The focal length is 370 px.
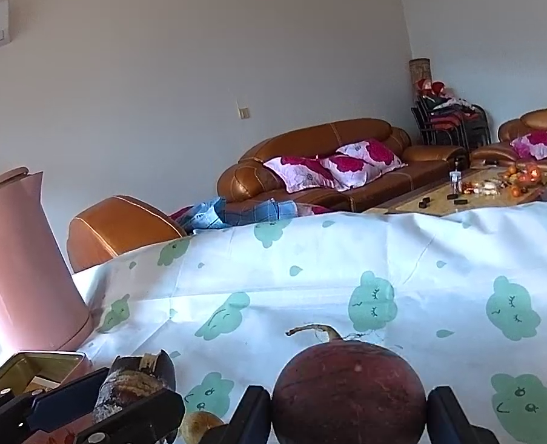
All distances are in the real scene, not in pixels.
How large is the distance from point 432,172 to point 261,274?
2.82 metres

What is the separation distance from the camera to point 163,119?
2.61 metres

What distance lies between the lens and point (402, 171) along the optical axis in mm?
2839

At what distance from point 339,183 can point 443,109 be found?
1.92m

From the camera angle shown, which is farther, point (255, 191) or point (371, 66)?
point (371, 66)

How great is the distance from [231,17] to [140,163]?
1.45 metres

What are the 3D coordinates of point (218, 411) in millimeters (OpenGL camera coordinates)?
(-42, -126, -229)

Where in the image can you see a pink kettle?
[13, 263]

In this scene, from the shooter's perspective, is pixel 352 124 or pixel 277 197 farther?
pixel 352 124

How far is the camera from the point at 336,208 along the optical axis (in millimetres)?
2272

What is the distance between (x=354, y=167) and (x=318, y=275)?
8.118ft

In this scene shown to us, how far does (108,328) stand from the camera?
0.42m

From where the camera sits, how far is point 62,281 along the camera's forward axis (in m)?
0.41

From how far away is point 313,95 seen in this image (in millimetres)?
3372

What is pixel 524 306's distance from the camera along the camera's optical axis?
0.24 meters

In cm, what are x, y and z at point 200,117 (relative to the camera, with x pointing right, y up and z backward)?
(-58.2, 81.4, -277.8)

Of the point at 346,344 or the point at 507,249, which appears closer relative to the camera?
the point at 346,344

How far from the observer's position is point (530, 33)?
291.2 cm
